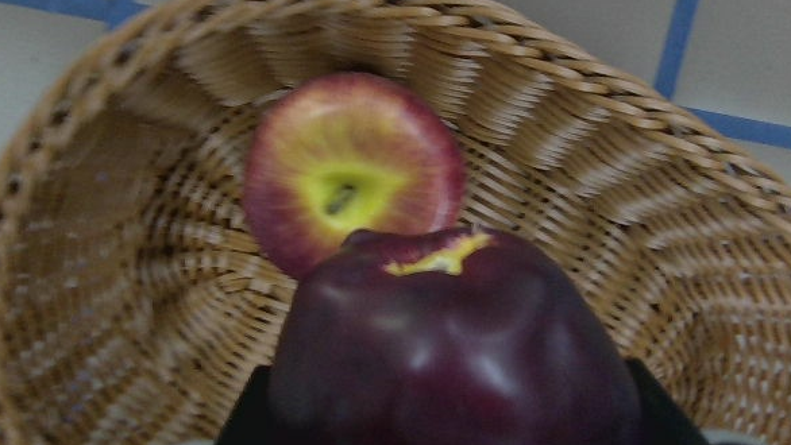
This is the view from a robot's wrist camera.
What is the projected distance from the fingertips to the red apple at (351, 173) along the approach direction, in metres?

0.041 metres.

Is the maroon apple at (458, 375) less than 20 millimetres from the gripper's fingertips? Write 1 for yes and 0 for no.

0

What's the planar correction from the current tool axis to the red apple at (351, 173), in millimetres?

Left 26 millimetres, up 49 millimetres.

